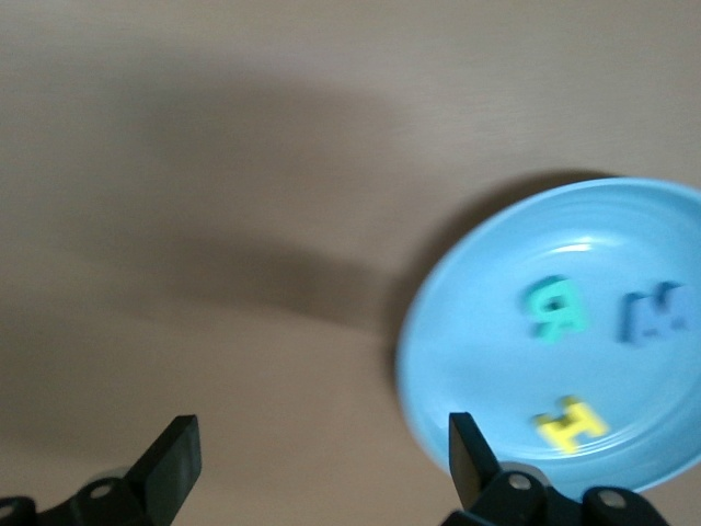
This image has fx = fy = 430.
- how far is the blue plate at x=493, y=362 in front of gripper along the direction its pointing
(Unit: centimeters)
= 7.5
- Where is the blue plate at x=493, y=362 left-right relative to the gripper fingers, and how far? (Unit: centimeters) Use signs: + is right.
= 9.1
